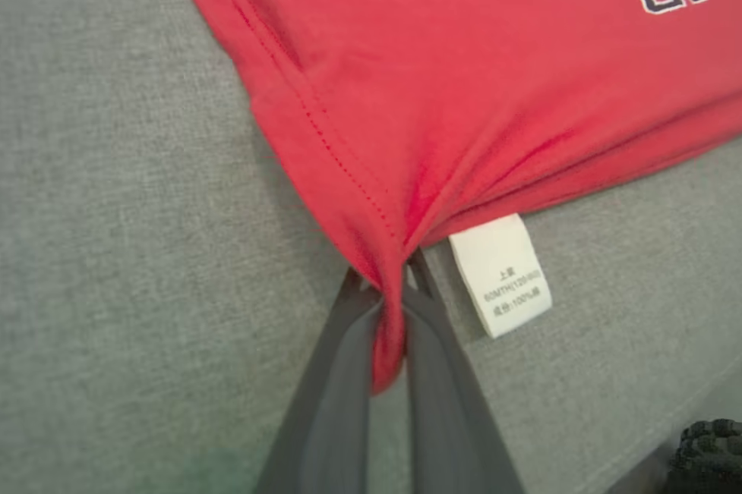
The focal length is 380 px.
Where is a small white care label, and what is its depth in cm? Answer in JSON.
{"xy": [504, 279], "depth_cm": 11.4}
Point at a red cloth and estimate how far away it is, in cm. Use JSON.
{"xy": [474, 92], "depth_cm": 13.1}
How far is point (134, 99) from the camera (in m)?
0.107
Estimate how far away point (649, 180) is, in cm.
15.1
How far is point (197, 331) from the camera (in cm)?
9.1
